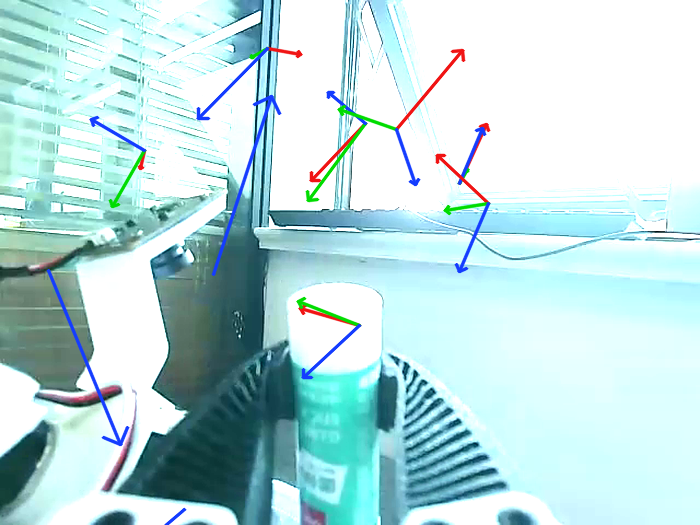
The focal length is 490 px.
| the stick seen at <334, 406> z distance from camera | 0.11m |
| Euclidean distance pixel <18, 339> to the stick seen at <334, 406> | 0.62m |
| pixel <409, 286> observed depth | 0.57m |
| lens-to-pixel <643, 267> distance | 0.39m |
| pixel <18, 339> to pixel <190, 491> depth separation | 0.50m |
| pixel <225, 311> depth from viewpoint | 0.75m |
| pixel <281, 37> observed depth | 0.77m |
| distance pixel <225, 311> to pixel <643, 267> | 0.57m |
